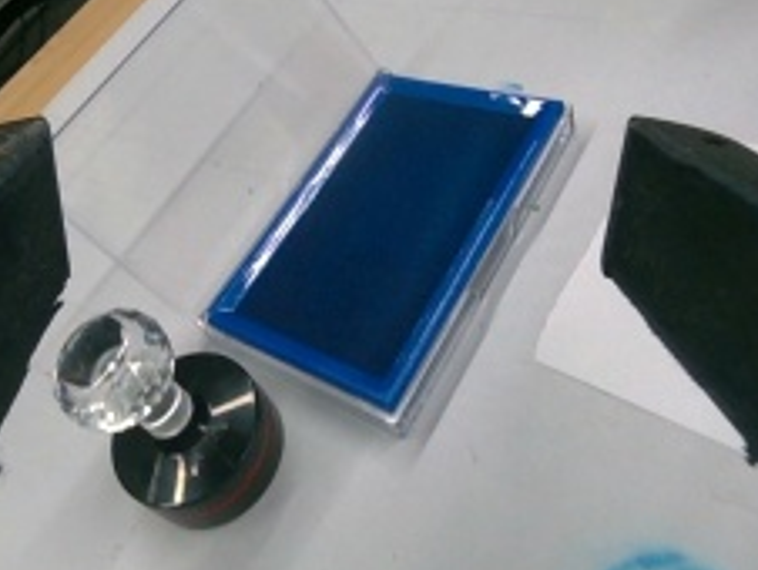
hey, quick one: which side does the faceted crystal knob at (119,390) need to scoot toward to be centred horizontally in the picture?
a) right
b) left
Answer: a
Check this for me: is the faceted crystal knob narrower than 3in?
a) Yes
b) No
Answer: a
